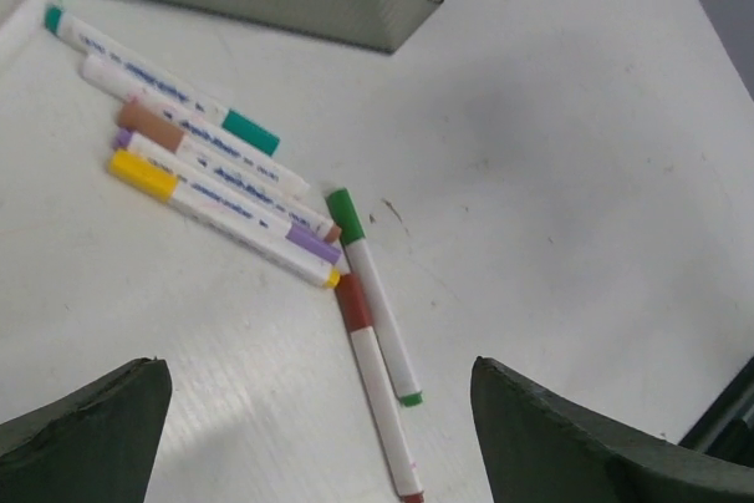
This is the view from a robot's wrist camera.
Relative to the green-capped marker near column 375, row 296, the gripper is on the left.
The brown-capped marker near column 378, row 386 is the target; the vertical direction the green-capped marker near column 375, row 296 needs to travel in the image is down.
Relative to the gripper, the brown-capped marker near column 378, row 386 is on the right.
